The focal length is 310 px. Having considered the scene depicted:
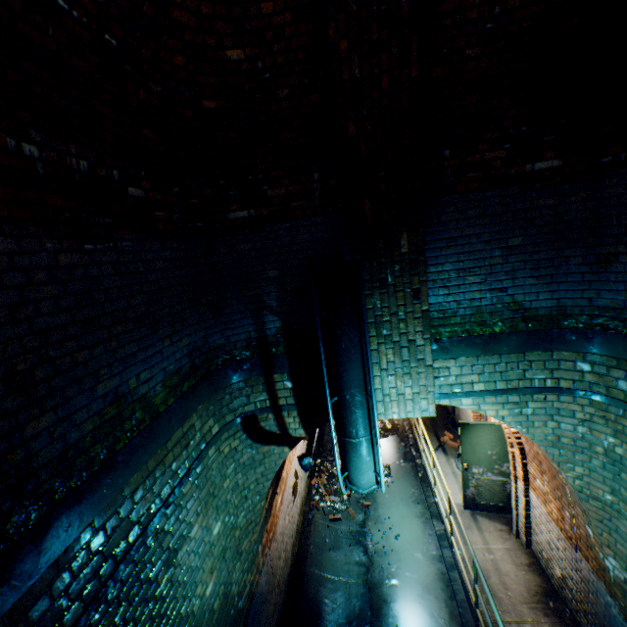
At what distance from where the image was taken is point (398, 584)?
6520 millimetres

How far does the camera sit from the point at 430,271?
3703 mm

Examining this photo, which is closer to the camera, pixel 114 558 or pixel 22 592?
pixel 22 592

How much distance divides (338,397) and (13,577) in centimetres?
270

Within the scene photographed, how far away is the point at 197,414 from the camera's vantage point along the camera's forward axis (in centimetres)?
348

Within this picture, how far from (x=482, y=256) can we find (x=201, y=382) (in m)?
3.53

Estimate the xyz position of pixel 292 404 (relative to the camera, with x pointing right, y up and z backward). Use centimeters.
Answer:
(-29, -123, -427)

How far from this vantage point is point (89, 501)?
205 centimetres

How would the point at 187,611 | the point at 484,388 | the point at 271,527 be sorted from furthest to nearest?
the point at 271,527 → the point at 484,388 → the point at 187,611

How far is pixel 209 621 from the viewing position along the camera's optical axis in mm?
3264

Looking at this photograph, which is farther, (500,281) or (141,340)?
(500,281)

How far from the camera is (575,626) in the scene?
4.68 m

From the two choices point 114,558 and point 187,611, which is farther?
point 187,611

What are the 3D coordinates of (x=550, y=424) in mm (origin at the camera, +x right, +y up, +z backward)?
(2947, -1385, -3904)

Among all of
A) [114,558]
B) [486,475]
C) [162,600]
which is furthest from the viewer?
[486,475]

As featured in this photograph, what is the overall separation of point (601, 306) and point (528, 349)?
2.67ft

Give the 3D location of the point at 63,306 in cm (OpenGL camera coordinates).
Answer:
(-162, 5, -203)

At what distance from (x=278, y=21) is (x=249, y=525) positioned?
5824mm

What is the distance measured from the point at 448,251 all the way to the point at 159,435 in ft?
11.6

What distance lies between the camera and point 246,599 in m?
4.14

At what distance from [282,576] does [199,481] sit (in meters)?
3.82

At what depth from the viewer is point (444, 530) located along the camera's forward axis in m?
7.38

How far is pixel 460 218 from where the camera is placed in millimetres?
3533
